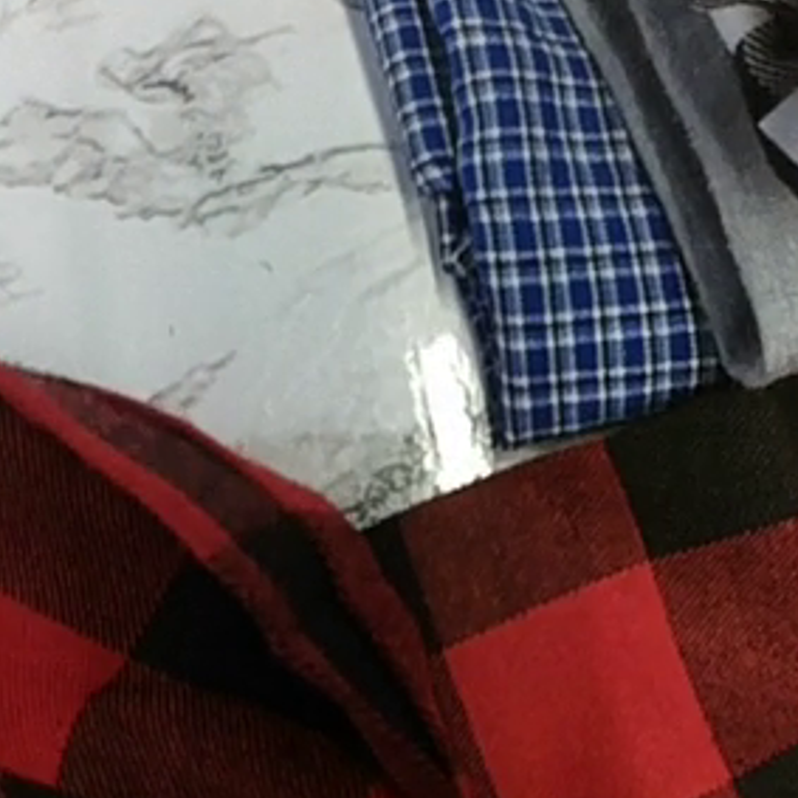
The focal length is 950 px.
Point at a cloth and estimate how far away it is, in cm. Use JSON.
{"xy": [559, 252], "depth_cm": 13.5}
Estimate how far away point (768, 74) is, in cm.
10.7
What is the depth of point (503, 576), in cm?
13.9
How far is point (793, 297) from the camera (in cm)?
11.8
